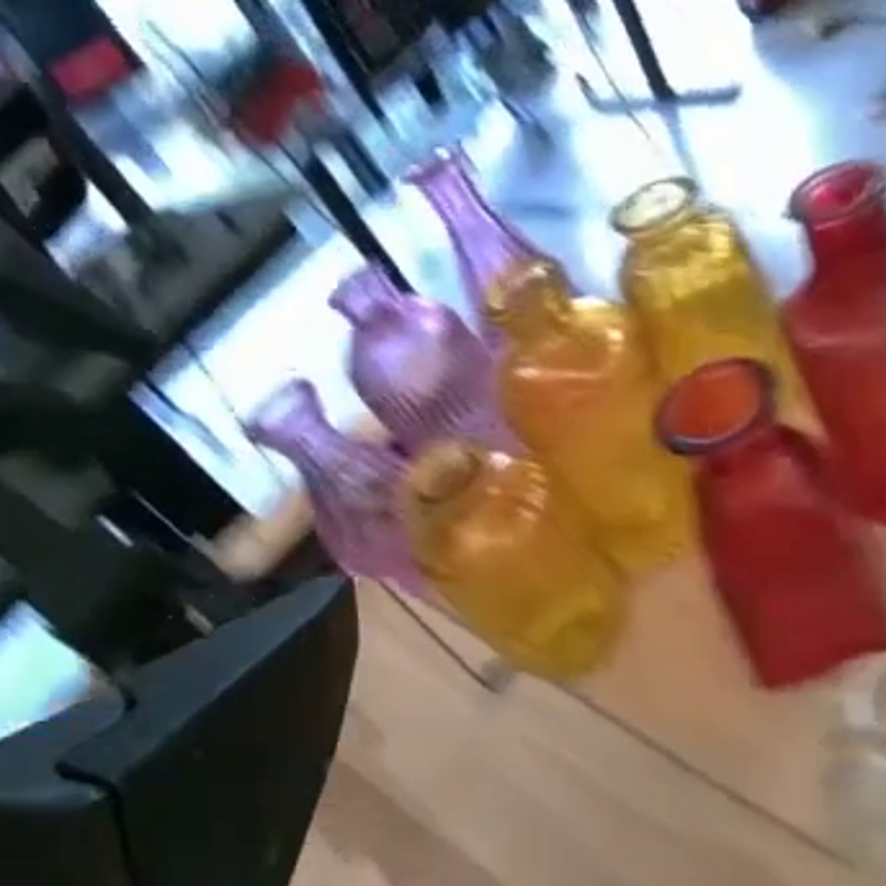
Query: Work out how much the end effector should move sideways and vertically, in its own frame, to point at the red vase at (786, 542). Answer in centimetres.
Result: The in-plane displacement from the gripper axis to the red vase at (786, 542) amounts to 5.5 cm to the right and 5.1 cm down.
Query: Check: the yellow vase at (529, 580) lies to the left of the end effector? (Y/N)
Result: Y
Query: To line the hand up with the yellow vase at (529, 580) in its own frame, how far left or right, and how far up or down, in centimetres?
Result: Aligning the claw with the yellow vase at (529, 580) in the gripper's frame takes 2.2 cm to the left and 8.8 cm down.
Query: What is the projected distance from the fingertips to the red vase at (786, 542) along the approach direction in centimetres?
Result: The forward distance from the fingertips along the gripper's axis to the red vase at (786, 542) is 12.5 cm.
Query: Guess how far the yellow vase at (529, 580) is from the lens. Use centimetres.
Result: Relative to the camera, the yellow vase at (529, 580) sits at a depth of 30.0 cm.
